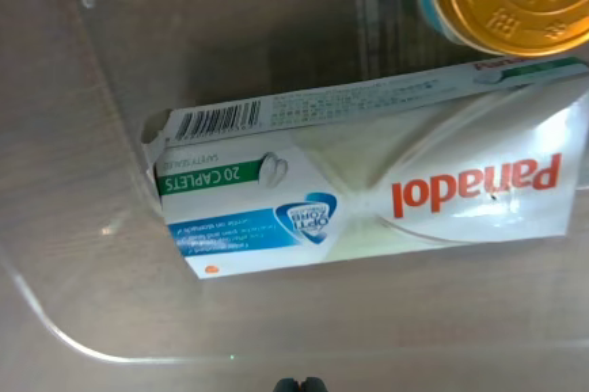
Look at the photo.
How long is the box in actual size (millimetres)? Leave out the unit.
123
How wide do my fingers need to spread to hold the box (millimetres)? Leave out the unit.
53
